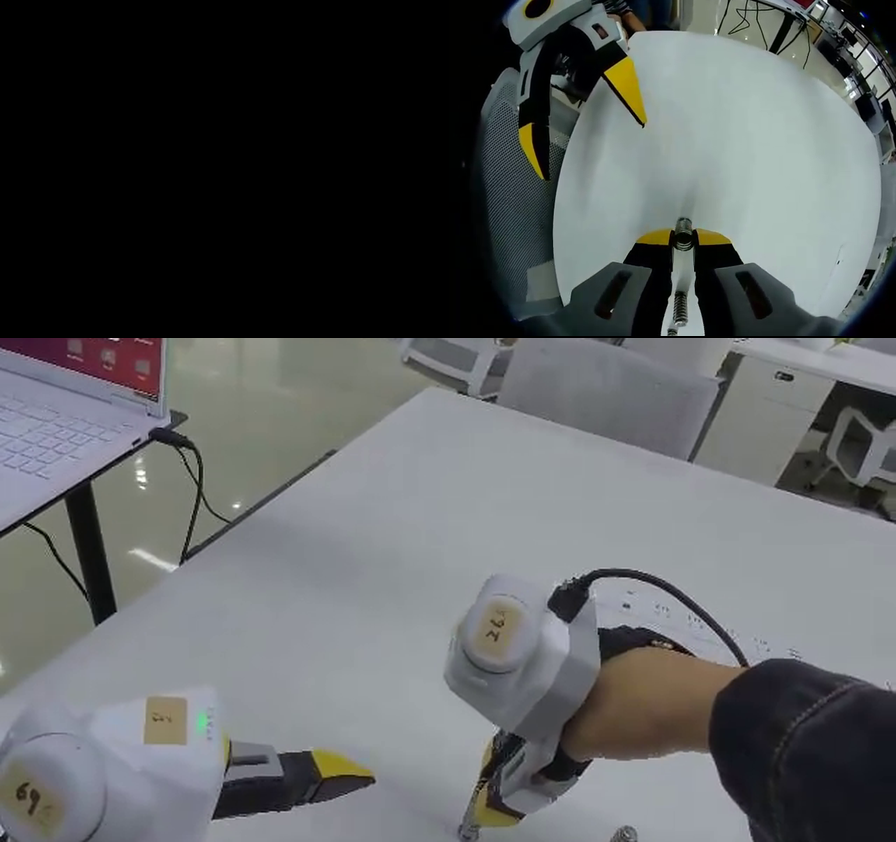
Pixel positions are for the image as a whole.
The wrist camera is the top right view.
> Please compute the straight-line distance between the point at (761,245) and the spring at pixel (684,234). Tell me briefly.
Estimated: 12.0 centimeters.
> I want to know how far the point at (761,245) is from the camera. Tell me briefly.
Somewhere near 14.7 centimeters.
> Work out how far the spring at pixel (684,234) is from the camera's viewpoint. Tell me briefly.
About 10.6 centimeters.
> Which one's nearer, the point at (647,85) or the point at (725,238)? Tell me briefly.
The point at (725,238), I think.
> In this picture, how far from the camera is the point at (758,205)? Tell me briefly.
15.9 centimeters.
